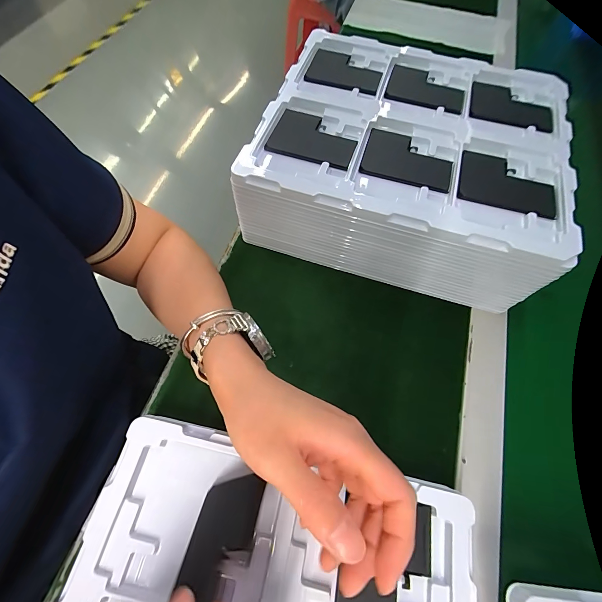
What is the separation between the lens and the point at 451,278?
0.320 metres

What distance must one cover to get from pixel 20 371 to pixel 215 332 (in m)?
0.115

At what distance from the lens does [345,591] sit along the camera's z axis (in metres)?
0.158

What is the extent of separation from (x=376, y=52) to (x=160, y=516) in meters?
0.545

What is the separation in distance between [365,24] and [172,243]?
0.612 m

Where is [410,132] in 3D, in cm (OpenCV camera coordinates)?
(11.8, -18.2, 33.0)

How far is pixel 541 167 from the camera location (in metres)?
0.312

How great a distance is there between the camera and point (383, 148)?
1.077ft

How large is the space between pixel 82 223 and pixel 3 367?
106 mm

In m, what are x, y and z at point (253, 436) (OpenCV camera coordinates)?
(-0.027, 0.075, 0.170)

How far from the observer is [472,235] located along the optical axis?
0.267m

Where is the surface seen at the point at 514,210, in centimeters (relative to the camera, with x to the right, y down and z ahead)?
(20.4, -8.6, 29.2)

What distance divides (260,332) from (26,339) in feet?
0.481

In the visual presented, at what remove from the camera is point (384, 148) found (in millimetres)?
327

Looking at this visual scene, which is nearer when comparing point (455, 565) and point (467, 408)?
point (455, 565)

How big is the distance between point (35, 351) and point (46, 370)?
1.6cm

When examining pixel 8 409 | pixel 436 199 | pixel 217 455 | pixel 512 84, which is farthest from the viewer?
pixel 512 84

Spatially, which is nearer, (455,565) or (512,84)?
(455,565)

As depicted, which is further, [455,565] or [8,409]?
[455,565]

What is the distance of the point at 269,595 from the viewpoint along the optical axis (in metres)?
0.209

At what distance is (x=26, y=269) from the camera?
0.592 feet

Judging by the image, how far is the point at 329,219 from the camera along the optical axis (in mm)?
299

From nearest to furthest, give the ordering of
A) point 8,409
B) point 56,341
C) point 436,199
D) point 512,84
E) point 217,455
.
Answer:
point 8,409
point 56,341
point 217,455
point 436,199
point 512,84
